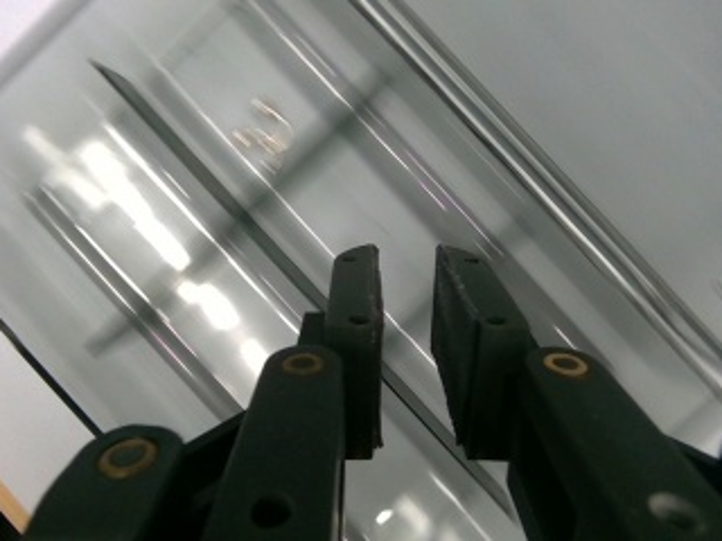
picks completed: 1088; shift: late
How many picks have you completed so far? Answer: I have completed 1088 picks.
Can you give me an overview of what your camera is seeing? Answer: My two dark gripper fingers reach in from the bottom of the view, with a gap between them. Beyond them is a shiny, pale grey surface with long ridges or edges running diagonally and bright reflections on the left. A small, blurry, gold-toned object sits in the upper left part of the scene.
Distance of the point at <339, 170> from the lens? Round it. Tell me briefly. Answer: Close to 16 centimetres.
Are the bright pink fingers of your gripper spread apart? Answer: They're apart, but they're black, not pink.
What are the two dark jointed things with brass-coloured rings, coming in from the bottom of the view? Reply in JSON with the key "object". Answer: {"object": "gripper fingers"}
